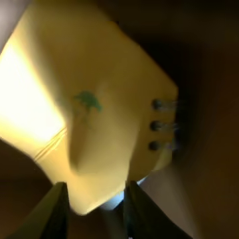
Relative to the camera, point column 26, row 166 sits at a depth of 15.1 centimetres.
The camera sees point column 90, row 166 at a depth of 10.5 centimetres.
Depth-wise, of point column 89, row 75 and point column 148, row 202, the nearer is point column 148, row 202.
The camera's distance to point column 85, row 163 comes out to 10.5 centimetres.
As far as I can tell, point column 22, row 166 is 15.0 centimetres from the camera.
The distance between the lens and point column 16, row 219 is 13.7 centimetres.
